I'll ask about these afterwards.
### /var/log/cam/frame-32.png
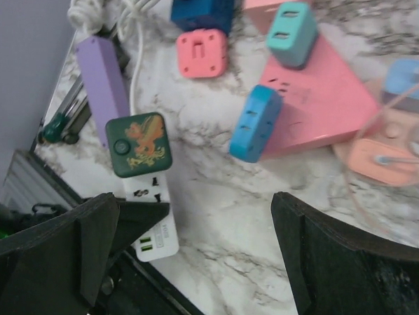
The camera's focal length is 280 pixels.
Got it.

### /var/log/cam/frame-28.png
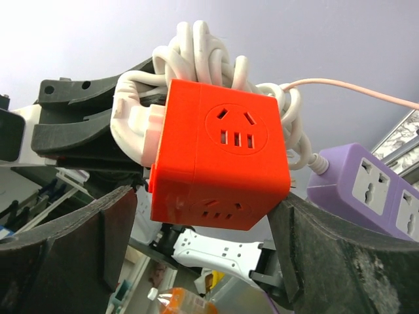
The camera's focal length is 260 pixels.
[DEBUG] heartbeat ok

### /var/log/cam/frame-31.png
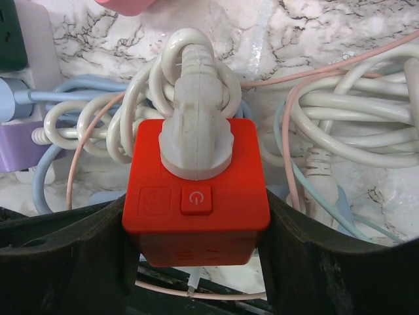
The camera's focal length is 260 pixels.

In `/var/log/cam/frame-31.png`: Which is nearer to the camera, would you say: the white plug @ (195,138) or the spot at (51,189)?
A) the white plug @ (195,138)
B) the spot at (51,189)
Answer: A)
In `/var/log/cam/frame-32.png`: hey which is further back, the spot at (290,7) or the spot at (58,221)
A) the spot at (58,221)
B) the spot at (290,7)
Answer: B)
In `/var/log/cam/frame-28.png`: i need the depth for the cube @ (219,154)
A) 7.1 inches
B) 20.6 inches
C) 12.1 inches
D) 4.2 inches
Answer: D)
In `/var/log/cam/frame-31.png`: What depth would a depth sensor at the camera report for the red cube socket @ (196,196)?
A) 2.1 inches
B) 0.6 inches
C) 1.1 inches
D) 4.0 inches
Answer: D)
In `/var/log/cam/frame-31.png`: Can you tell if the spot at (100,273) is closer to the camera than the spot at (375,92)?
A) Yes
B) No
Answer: A)
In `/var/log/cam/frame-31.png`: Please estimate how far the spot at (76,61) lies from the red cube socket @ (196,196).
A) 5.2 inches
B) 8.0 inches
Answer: B)
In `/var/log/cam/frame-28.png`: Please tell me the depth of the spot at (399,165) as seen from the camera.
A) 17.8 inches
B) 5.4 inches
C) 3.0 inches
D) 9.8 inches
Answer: A)
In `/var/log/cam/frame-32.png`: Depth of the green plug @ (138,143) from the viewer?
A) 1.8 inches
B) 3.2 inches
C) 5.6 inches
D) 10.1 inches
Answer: D)
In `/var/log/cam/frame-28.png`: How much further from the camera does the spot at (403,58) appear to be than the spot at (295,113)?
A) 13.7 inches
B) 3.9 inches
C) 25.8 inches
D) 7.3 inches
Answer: A)
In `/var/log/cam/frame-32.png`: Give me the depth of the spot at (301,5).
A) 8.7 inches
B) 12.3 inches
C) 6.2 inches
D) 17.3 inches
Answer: A)
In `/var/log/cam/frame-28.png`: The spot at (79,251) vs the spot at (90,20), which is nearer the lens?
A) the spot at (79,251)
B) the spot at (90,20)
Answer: A)
